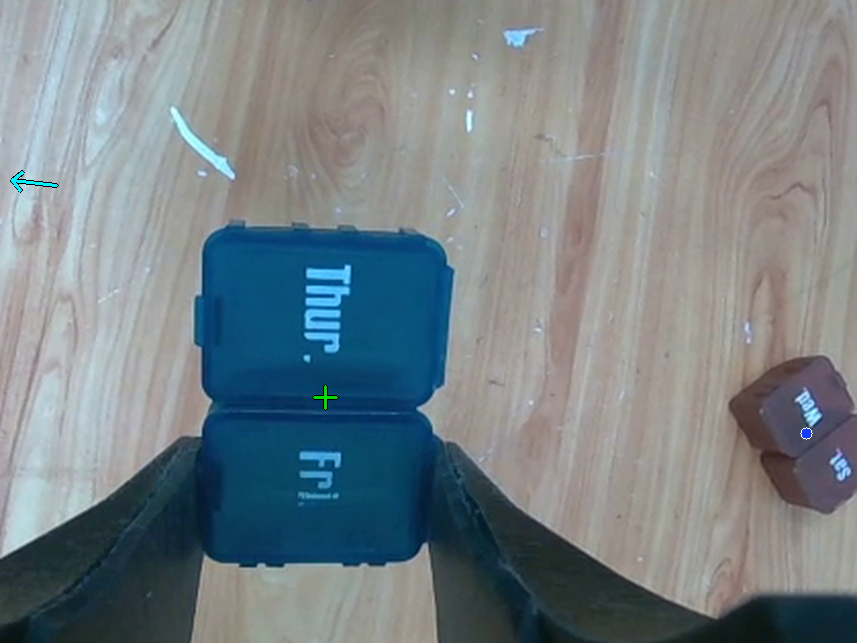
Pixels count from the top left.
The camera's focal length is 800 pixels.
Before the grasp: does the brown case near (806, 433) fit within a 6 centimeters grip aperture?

yes

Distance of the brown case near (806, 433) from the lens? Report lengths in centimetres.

32.1

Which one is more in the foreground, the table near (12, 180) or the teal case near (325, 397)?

teal case

